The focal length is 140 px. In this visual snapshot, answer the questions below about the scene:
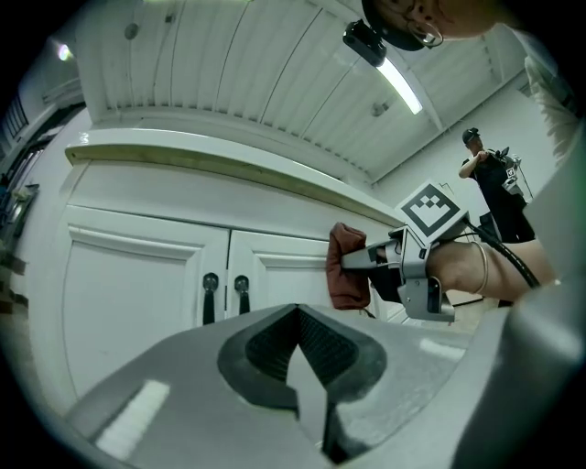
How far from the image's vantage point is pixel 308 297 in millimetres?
202

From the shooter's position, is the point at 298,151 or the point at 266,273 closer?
the point at 266,273

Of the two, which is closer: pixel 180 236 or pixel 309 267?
pixel 180 236

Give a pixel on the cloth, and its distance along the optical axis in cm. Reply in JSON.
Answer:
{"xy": [344, 289], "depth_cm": 21.0}

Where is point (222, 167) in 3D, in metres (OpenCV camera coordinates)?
(-0.113, -0.107, 0.191)

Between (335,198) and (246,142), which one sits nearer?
(335,198)

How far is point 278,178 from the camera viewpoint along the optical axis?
0.756ft

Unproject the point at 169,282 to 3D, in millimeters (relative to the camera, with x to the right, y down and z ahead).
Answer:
(-145, 56, 125)

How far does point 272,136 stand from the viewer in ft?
6.005

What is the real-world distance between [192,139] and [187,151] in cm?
2.8

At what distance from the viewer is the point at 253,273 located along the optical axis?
0.174 metres

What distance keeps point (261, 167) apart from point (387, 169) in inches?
135.09

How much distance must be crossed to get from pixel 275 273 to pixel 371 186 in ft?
11.516

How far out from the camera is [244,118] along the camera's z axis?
1675mm

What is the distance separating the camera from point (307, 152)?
2095mm

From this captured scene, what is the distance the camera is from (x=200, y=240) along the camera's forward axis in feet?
0.513

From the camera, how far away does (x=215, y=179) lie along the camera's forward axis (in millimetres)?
194

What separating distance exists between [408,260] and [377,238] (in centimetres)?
26.0
